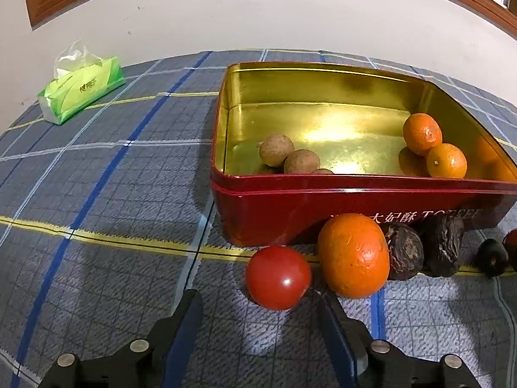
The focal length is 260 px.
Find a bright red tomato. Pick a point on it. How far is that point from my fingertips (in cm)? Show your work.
Where the fingertips would meet: at (259, 295), depth ≈ 13.1 cm
Bright red tomato: at (277, 272), depth ≈ 11.2 cm
Ahead = object depth - fingertip depth = 11.2 - 13.1 = -1.9 cm
Right of the fingertips ≈ 0.8 cm
Down from the fingertips ≈ -1.5 cm
Distance = sqrt(ahead^2 + right^2 + down^2) = sqrt((-1.9)^2 + 0.8^2 + (-1.5)^2) = 2.5 cm
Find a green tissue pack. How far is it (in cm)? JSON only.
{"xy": [84, 76], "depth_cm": 27.5}
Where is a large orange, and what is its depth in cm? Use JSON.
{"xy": [353, 245], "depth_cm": 10.6}
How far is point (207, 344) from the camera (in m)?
0.117
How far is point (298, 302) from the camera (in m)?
0.129
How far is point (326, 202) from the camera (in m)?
0.122
